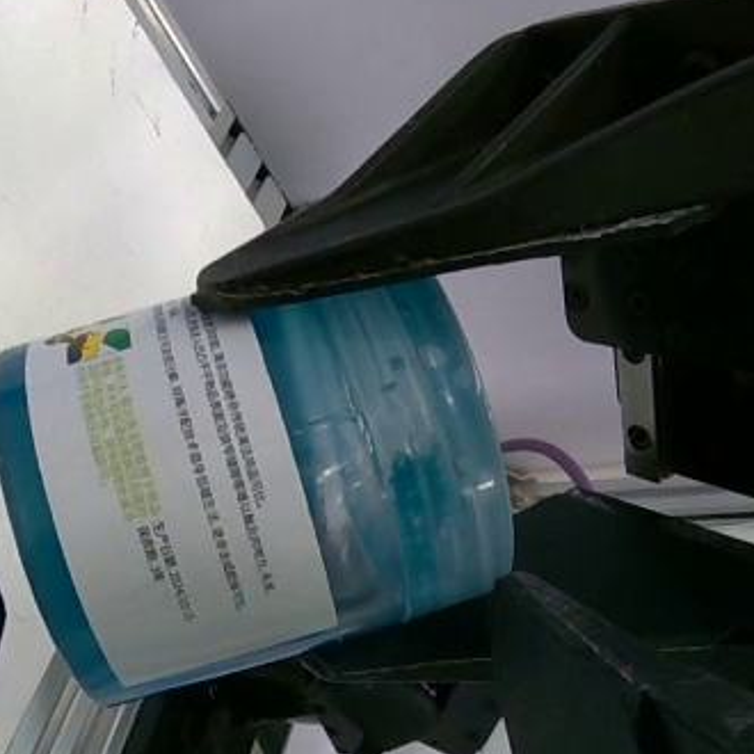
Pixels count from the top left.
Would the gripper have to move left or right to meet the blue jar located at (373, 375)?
right

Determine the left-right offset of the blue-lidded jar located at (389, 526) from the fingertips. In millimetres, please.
right 22 millimetres

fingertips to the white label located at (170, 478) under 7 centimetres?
yes

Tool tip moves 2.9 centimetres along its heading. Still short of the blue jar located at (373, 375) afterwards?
no

